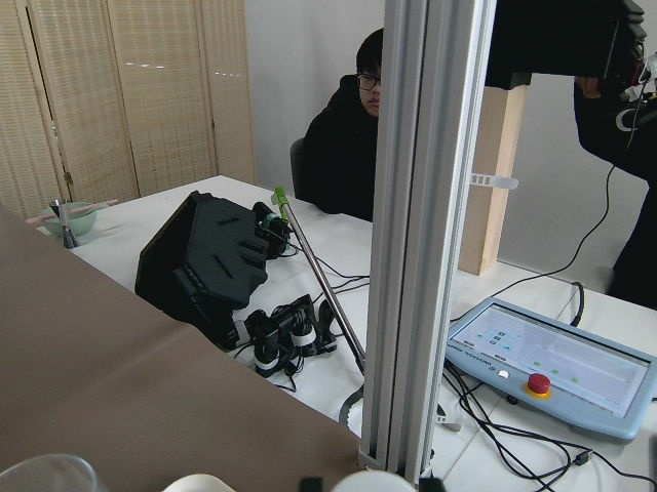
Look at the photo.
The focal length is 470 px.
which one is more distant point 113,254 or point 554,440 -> point 113,254
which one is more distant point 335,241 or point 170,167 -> point 170,167
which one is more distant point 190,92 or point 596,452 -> point 190,92
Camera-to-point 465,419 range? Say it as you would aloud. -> sixty-seven centimetres
